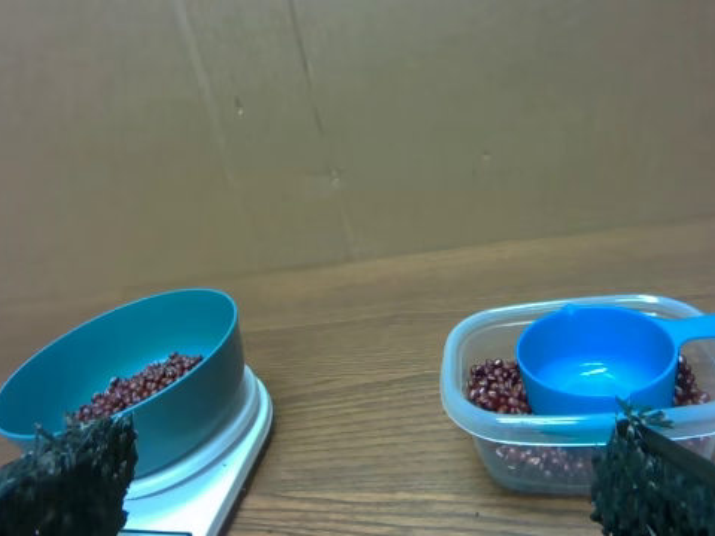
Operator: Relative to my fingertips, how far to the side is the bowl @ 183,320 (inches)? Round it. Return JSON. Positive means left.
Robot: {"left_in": 7}
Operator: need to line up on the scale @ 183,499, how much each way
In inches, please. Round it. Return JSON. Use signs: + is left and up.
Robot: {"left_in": 5, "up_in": -8}
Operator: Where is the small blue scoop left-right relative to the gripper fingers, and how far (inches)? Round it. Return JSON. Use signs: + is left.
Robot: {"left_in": -6}
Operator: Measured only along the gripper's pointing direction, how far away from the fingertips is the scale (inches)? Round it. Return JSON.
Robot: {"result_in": 6}
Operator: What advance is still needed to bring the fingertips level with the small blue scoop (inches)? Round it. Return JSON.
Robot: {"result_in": 8}
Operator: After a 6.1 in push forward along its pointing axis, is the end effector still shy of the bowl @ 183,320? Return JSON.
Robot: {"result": true}
